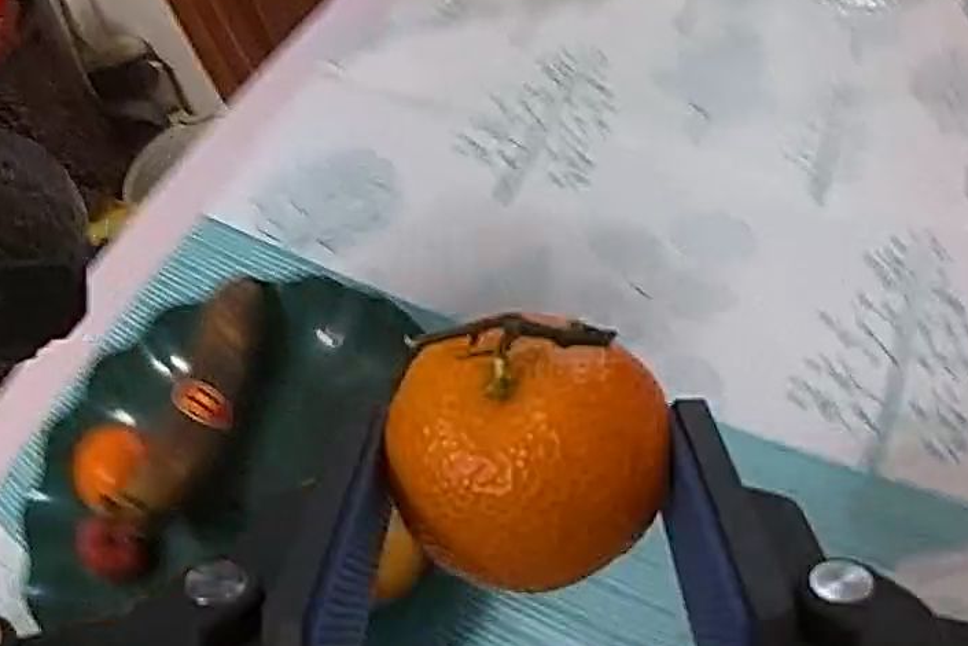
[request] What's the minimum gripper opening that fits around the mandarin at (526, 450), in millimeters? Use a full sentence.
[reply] The mandarin at (526, 450) is approximately 38 mm in width.
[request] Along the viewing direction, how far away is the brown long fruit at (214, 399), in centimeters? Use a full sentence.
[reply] In camera coordinates, the brown long fruit at (214, 399) has a depth of 36.7 cm.
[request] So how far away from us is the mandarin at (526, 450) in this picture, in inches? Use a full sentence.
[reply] The range from the camera to the mandarin at (526, 450) is 3.9 in.
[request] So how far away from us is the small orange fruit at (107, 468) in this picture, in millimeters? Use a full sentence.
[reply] Looking through the camera, the small orange fruit at (107, 468) is about 346 mm away.
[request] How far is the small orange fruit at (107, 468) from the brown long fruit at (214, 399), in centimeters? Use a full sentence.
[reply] The vector from the small orange fruit at (107, 468) to the brown long fruit at (214, 399) has a length of 6.4 cm.
